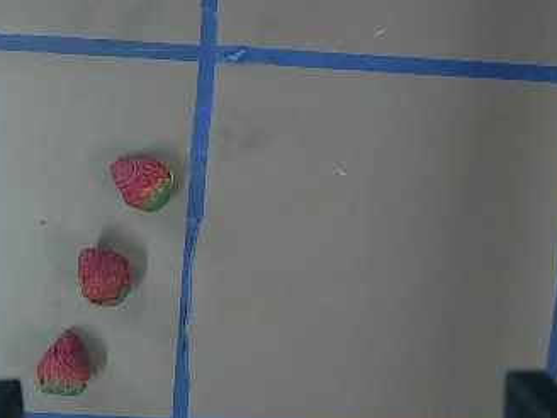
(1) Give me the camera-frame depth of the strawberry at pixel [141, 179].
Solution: Around 45.3cm.
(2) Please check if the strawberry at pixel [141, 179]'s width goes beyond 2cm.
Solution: Yes.
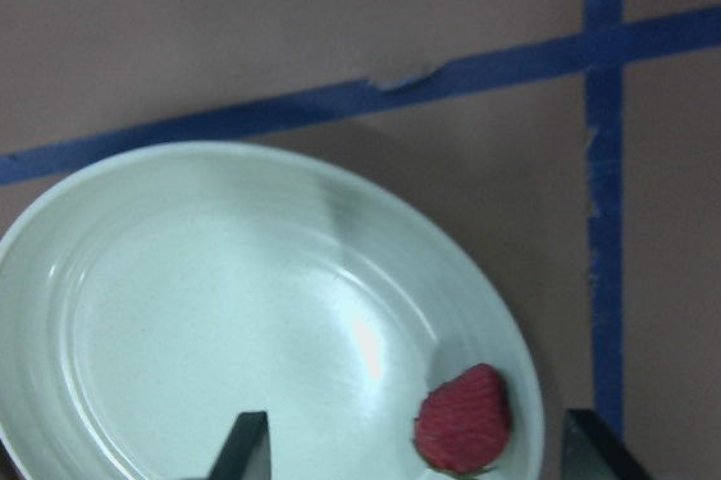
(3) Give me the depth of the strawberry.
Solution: Around 19.2cm.
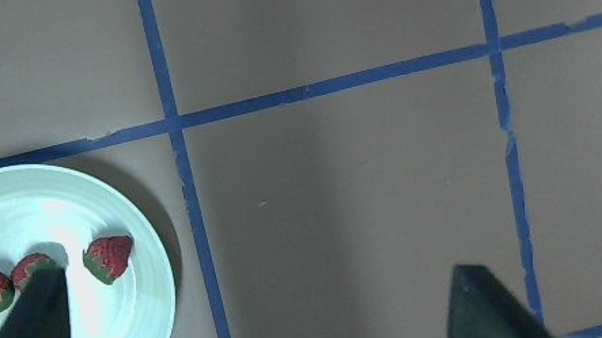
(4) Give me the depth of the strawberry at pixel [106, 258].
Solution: Around 44.0cm.
